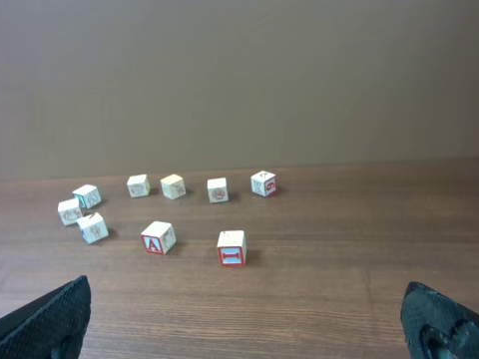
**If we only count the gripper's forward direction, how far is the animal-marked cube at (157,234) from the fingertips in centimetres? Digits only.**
27.0

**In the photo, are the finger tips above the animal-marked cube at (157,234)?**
no

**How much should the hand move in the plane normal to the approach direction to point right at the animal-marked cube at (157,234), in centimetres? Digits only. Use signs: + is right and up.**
-11.4, -16.2

